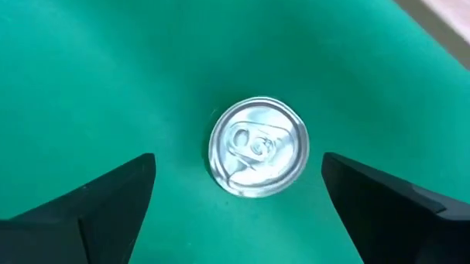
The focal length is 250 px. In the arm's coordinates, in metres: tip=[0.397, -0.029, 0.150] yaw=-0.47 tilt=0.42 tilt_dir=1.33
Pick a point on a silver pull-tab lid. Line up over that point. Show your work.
Silver pull-tab lid: pixel (259, 147)
Spot straight below the gripper: (245, 159)
Gap right in the image ≈ 0.008 m
Gap up in the image ≈ 0.006 m
Image right, in the arm's axes = (cos(yaw), sin(yaw)) = (cos(-0.47), sin(-0.47)) = (0.892, -0.453)
Image up, in the arm's axes = (-sin(yaw), cos(yaw)) = (0.453, 0.892)
Move = gap right * image right + gap up * image up = 0.008 * (0.892, -0.453) + 0.006 * (0.453, 0.892) = (0.010, 0.002) m
New position = tip + move = (0.397, -0.029) + (0.010, 0.002) = (0.407, -0.027) m
Distance to move = sqrt(0.010^2 + 0.002^2) = 0.010 m
Lined up before moving (within 0.02 m)? 0.010 < 0.02, so yes
